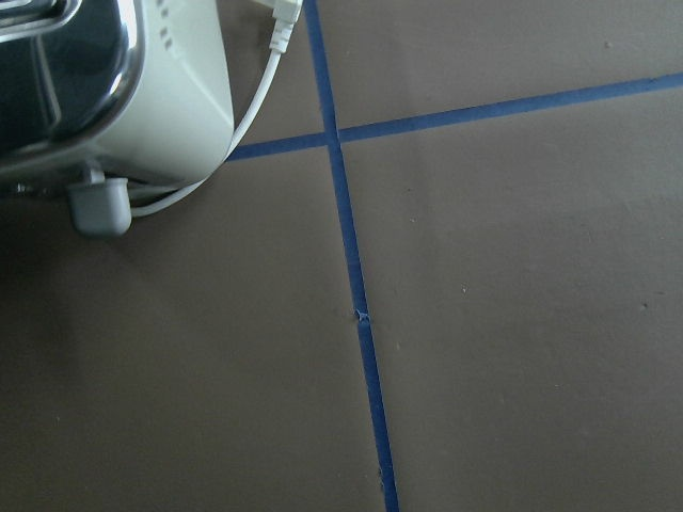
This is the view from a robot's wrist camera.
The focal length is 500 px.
I need to know which of point <156, 308> and point <94, 98> is farther from the camera.
a) point <156, 308> b) point <94, 98>
-> a
How far from the camera would you say point <234, 306> is?
a) 36.5 cm b) 22.0 cm c) 13.3 cm d) 8.1 cm
-> a
Say how far point <378, 54> is from point <412, 79>.
a) 3.0 cm b) 1.5 cm
-> a
Give an estimate of the distance between point <234, 306> and point <28, 495>.
a) 10.1 cm b) 4.8 cm c) 21.4 cm
-> c
Tell me the distance from the viewpoint to point <28, 495>.
a) 63.7 cm b) 37.2 cm c) 21.7 cm
-> b
Straight-line distance, point <156, 308> to point <9, 351>?
a) 33.7 cm b) 19.7 cm c) 11.6 cm d) 6.8 cm
-> c
How far is point <378, 54> from me, looking through this camera?
a) 64.9 cm b) 35.6 cm
-> b
Quick sanity check: point <9, 351> more than 20 cm out from the camera?
a) No b) Yes
-> b
